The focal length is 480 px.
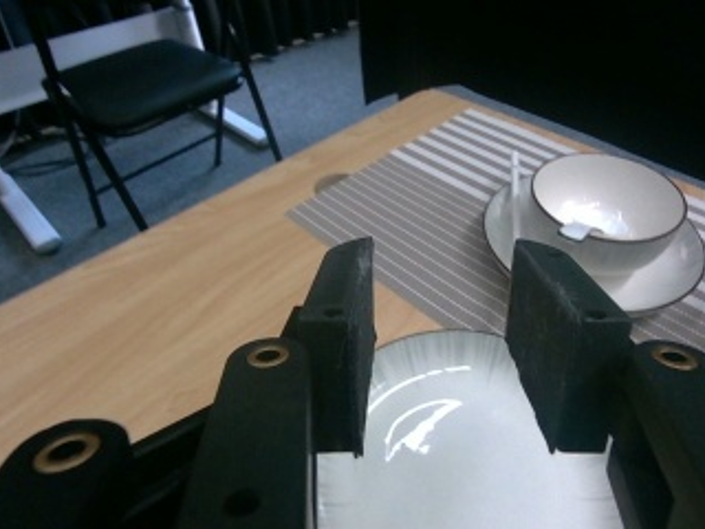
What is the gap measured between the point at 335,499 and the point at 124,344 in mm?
213

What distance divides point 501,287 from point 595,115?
1.214 metres

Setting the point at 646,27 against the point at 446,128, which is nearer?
the point at 446,128

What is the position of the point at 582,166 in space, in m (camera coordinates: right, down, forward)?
(0.196, -0.084, 0.389)

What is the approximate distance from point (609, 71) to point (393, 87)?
25.69 inches

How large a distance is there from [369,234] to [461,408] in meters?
0.198

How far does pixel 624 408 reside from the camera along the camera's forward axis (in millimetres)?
69

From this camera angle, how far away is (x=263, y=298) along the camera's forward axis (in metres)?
0.403

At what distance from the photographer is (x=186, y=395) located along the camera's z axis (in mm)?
343

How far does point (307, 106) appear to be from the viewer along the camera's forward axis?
6.414 feet

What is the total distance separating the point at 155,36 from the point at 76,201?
24.82 inches

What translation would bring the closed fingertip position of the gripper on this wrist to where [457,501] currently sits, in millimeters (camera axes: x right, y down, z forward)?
(39, 126, 152)

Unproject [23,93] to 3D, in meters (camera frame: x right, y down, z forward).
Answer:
(-0.985, -0.515, 1.537)

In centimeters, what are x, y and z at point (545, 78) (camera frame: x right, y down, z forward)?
(58.5, -56.5, 139.8)

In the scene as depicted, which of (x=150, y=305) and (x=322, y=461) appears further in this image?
(x=150, y=305)

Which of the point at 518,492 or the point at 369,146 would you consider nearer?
the point at 518,492

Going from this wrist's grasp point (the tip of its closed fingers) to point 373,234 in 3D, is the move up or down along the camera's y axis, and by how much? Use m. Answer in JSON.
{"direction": "up", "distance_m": 0.036}

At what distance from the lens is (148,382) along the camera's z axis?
355 millimetres

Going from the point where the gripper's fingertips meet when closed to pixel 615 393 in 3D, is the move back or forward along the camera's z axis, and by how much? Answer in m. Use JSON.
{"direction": "back", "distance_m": 0.040}

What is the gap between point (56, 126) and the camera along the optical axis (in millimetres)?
1878

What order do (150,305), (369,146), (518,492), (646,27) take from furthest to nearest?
(646,27)
(369,146)
(150,305)
(518,492)

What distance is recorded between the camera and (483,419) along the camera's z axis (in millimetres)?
295

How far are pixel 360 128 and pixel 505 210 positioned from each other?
245 millimetres

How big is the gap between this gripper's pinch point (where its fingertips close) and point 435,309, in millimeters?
270

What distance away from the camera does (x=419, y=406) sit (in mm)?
304

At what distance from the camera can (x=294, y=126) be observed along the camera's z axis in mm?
1842

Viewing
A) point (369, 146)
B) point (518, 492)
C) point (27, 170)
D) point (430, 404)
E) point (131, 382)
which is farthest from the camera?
point (27, 170)
